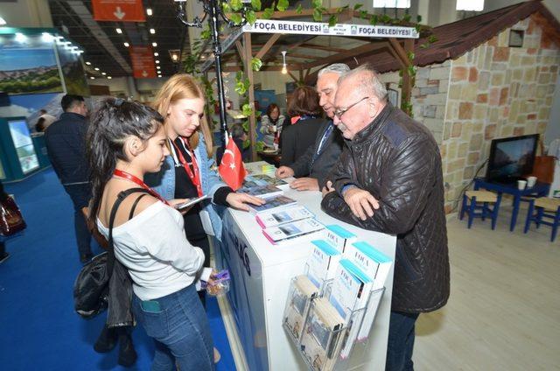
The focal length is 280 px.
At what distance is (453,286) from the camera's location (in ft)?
9.58

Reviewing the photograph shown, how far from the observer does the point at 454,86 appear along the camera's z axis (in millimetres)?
3998

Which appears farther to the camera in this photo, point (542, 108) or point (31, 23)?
point (31, 23)

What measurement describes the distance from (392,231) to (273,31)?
2430 mm

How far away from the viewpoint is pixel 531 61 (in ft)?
15.2

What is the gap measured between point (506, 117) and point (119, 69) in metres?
27.8

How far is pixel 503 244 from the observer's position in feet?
12.1

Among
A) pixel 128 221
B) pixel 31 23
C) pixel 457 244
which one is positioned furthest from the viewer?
pixel 31 23

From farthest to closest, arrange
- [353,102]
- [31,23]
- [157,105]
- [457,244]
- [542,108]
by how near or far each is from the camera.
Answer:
1. [31,23]
2. [542,108]
3. [457,244]
4. [157,105]
5. [353,102]

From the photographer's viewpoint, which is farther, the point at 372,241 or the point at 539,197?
the point at 539,197

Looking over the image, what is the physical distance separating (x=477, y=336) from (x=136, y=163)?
9.23ft

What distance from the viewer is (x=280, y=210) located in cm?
142

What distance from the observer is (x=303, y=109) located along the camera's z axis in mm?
2684

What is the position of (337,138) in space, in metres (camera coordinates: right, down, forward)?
(0.39, -0.32, 1.94)

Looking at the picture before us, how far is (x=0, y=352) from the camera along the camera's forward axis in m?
2.35

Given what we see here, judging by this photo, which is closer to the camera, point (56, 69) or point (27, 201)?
point (27, 201)

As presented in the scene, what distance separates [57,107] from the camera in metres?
9.55

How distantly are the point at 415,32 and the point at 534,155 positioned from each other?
2.79 m

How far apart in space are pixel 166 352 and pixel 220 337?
3.24 ft

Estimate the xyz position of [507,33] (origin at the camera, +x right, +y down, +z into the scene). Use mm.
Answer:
(3397, -2271, 4246)

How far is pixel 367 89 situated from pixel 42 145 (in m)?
12.1

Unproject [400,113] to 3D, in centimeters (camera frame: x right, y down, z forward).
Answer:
(51, -31, 121)

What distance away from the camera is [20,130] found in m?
8.37
